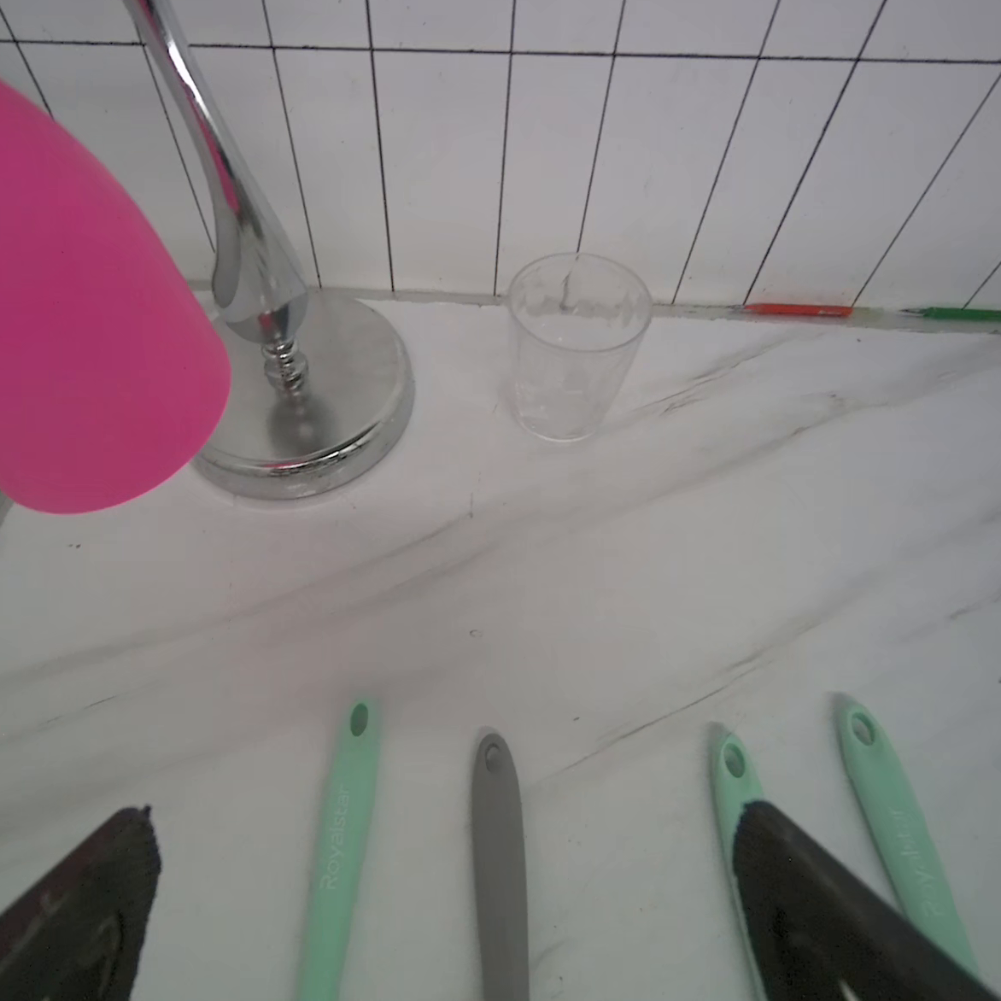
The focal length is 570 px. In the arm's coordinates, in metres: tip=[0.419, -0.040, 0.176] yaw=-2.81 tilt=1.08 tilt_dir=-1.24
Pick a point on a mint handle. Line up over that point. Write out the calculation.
Mint handle: pixel (349, 789)
Spot straight below the gripper: (427, 889)
Offset right in the picture ≈ -0.032 m
Offset up in the picture ≈ 0.033 m
Picture right, in the arm's axes = (cos(yaw), sin(yaw)) = (cos(-2.81), sin(-2.81)) = (-0.946, -0.326)
Picture up, in the arm's axes = (-sin(yaw), cos(yaw)) = (0.326, -0.946)
Move = offset right × picture right + offset up × picture up = -0.032 × (-0.946, -0.326) + 0.033 × (0.326, -0.946) = (0.041, -0.021) m
Target = tip + move = (0.419, -0.040) + (0.041, -0.021) = (0.460, -0.061) m
Distance to move = √(0.041² + (-0.021)²) = 0.046 m
Lined up before moving (within 0.02 m)? 0.046 ≥ 0.02, so no
